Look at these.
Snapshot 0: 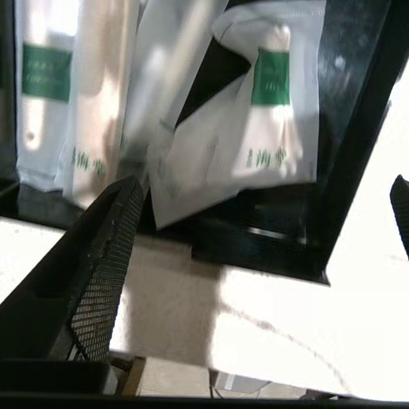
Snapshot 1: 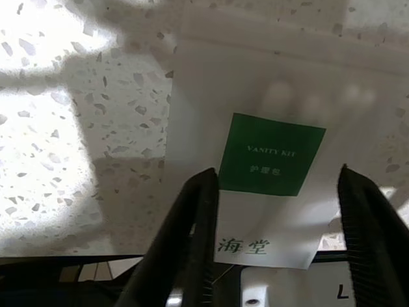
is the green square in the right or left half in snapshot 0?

left

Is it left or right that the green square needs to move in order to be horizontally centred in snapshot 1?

left

